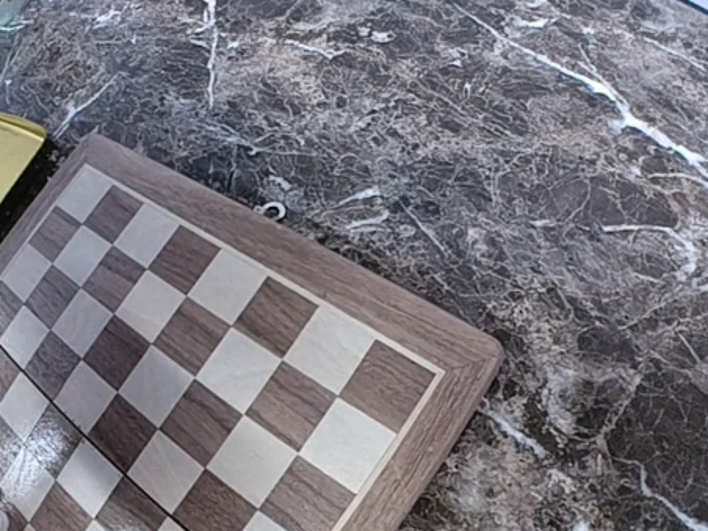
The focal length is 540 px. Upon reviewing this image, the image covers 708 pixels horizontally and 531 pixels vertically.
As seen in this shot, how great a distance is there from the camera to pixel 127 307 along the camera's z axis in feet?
0.85

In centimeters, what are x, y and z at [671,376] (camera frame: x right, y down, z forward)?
(15.7, 5.2, 22.9)

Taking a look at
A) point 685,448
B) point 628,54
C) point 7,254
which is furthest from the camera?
point 628,54

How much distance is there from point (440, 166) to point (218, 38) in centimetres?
20.5

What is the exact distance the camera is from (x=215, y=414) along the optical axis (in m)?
0.23

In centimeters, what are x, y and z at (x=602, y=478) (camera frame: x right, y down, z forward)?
(11.6, 9.5, 21.6)

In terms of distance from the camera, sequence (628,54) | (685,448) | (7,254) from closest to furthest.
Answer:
(685,448), (7,254), (628,54)

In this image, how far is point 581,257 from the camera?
0.859 feet

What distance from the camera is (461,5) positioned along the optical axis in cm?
35.0

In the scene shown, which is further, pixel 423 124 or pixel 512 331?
pixel 423 124

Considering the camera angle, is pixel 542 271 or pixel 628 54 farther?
pixel 628 54

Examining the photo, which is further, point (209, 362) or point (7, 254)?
point (7, 254)

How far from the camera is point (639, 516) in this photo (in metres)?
0.21

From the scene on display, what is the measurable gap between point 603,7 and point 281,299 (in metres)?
0.31

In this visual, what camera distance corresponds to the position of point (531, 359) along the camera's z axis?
0.24 metres

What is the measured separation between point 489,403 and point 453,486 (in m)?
0.04

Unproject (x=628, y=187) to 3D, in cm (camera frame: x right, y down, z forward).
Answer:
(15.5, -4.4, 27.4)

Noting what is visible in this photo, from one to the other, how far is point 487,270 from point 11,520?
28.0cm

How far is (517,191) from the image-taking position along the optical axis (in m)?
0.28

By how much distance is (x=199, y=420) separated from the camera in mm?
228

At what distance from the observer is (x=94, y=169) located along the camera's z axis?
304 millimetres

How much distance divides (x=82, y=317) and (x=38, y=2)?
429mm

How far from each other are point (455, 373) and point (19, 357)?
0.758 feet
